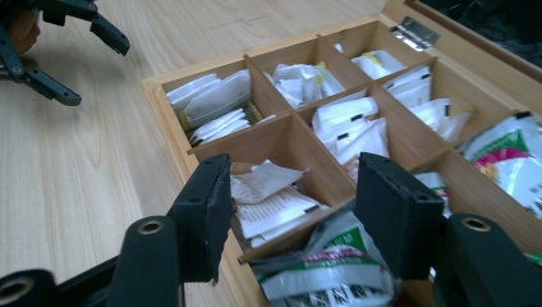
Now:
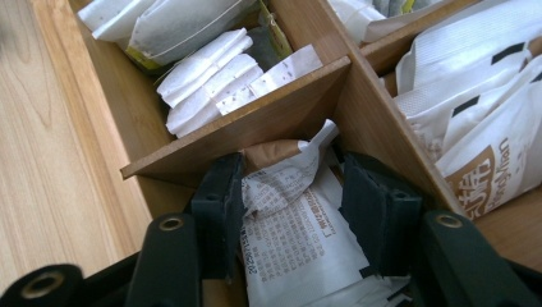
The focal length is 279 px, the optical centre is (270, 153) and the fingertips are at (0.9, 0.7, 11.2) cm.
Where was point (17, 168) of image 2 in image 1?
[67, 191]
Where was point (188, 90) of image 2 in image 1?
[212, 132]
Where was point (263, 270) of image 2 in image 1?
[250, 218]
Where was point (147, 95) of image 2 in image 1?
[185, 139]
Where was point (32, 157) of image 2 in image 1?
[80, 185]
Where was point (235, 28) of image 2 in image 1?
[237, 109]
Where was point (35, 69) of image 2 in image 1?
[94, 134]
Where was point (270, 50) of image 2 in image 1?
[253, 120]
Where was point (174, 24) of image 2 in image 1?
[207, 104]
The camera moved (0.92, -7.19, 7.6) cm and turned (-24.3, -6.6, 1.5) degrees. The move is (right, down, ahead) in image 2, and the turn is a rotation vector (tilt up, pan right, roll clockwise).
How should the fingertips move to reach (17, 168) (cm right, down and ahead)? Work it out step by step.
In image 1: (67, 191)
Lens distortion: small
Without the rotation = (67, 191) rotated by (24.3, 6.6, -1.5) degrees = (107, 76)
Shift in y = 76 − 168 = -92 px
Pixels from centre = 76 − 153 = -77 px
Depth = (focal length × move down − pixels from centre × move ahead) / shift = (279 × (-7.19) − (-77) × 7.6) / (-92) = (-2006.01 − (-585.2)) / (-92) = -1420.81 / (-92) = 15.4 cm
Right of the camera = (x − centre x) × depth / focal length = (17 − 270) × 15.4 / 279 = -14.0 cm
Down from the camera = (y − centre y) × depth / focal length = (168 − 153) × 15.4 / 279 = 0.8 cm
From the fingertips = (right, down, depth) − fingertips = (-14.0, 0.8, 15.4) − (0.9, 0.7, 11.2) = (-14.9, 0.1, 4.2) cm
Between the fingers? no
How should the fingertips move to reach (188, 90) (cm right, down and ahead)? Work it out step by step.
In image 1: (212, 132)
Lens distortion: small
Without the rotation = (212, 132) rotated by (24.3, 6.6, -1.5) degrees = (238, 4)
Shift in y = 4 − 90 = -86 px
Pixels from centre = 4 − 153 = -149 px
Depth = (focal length × move down − pixels from centre × move ahead) / shift = (279 × (-7.19) − (-149) × 7.6) / (-86) = (-2006.01 − (-1132.4)) / (-86) = -873.61 / (-86) = 10.2 cm
Right of the camera = (x − centre x) × depth / focal length = (188 − 270) × 10.2 / 279 = -3.0 cm
Down from the camera = (y − centre y) × depth / focal length = (90 − 153) × 10.2 / 279 = -2.3 cm
From the fingertips = (right, down, depth) − fingertips = (-3.0, -2.3, 10.2) − (0.9, 0.7, 11.2) = (-3.9, -3.0, -1.0) cm
Between the fingers? no
